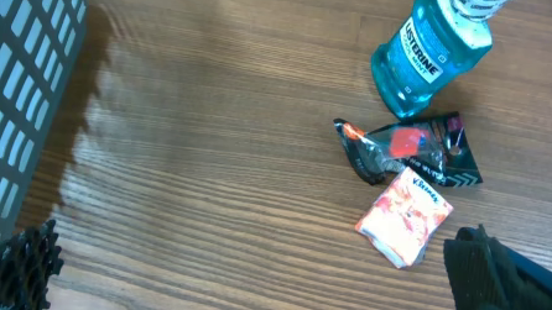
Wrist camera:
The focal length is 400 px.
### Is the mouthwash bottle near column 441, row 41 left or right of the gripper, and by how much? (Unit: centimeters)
15.0 centimeters to the right

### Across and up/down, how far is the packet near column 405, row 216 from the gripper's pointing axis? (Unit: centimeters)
13.3 centimeters to the right, 16.3 centimeters down

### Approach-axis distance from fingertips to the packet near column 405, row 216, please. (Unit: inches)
7.8 inches

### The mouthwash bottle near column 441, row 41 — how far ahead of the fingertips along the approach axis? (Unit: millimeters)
237 millimeters

